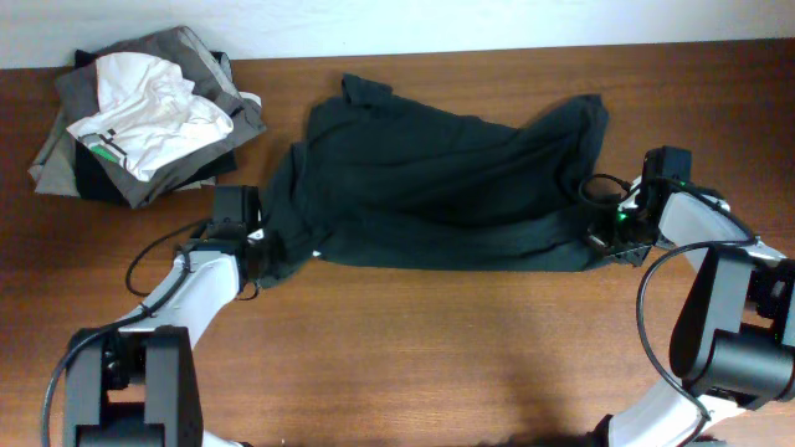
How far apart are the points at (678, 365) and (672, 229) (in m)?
0.198
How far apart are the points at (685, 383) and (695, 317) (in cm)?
6.6
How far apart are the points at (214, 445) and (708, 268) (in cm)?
51.4
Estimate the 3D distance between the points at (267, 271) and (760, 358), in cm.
61.9
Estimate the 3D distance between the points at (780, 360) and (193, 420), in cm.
49.8
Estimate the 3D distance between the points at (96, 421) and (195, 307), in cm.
13.0
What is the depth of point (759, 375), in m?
0.481
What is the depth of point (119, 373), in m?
0.488
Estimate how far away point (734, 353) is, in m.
0.482
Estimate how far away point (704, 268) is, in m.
0.511
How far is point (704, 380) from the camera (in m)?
0.496
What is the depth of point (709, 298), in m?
0.488
